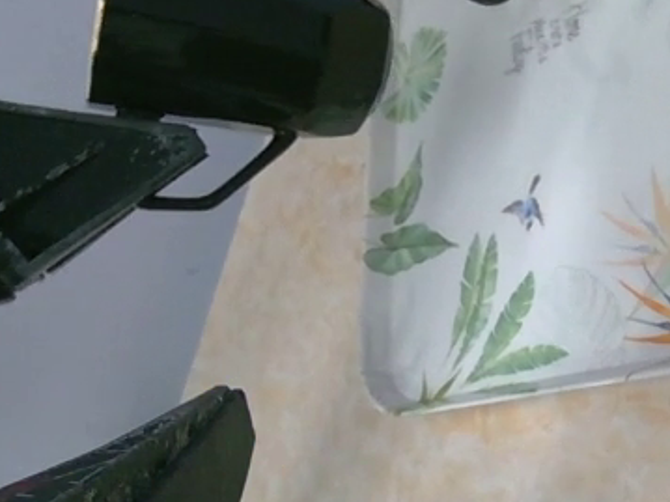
Question: What depth would a depth sensor at the camera report for the surface at <36, 163>? (in millimeters)
Answer: Roughly 314 mm.

Question: Any idea how far the surface at <299, 230> is from the surface at <109, 385>? (in millimeters)
Answer: Roughly 252 mm.

Question: From where the camera stands, is the surface at <299, 230> or the surface at <614, 292> closer?
Answer: The surface at <614, 292>.

Question: Find the real distance, not the image one, between the surface at <614, 292> and the surface at <405, 243>. (in millimeters)
Answer: Roughly 173 mm.

Question: From where this photo was taken, how far away is the surface at <109, 385>? (in millimeters)
Answer: Roughly 774 mm.

Question: the surface at <249, 303> or the surface at <405, 243> nearer to camera
Answer: The surface at <405, 243>.

Question: Give the depth of the surface at <335, 264> relative to the camera. (in millimeters)
Answer: Roughly 600 mm.

